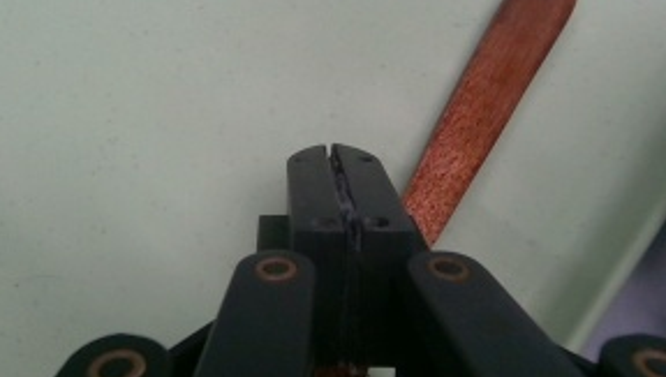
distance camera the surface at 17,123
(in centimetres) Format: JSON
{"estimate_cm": 12.4}
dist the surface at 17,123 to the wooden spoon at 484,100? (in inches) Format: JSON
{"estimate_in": 4.7}
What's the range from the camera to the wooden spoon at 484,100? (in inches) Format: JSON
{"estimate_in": 4.9}
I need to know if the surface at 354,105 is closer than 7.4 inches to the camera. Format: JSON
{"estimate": true}
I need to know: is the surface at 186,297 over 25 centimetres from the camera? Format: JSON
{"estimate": false}
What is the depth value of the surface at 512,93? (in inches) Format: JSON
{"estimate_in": 5.0}
